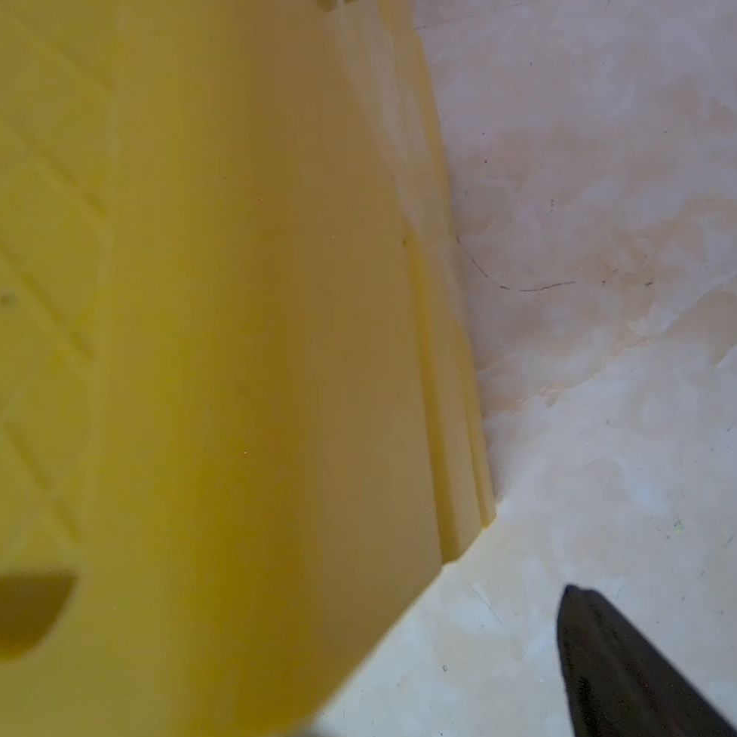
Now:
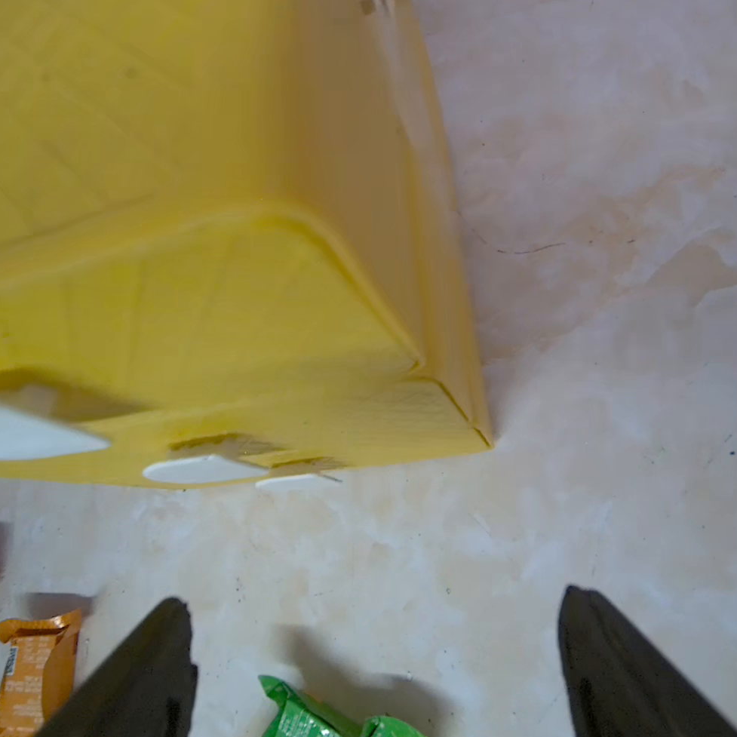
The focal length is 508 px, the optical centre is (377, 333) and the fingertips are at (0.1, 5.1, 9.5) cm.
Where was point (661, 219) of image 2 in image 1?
[683, 259]
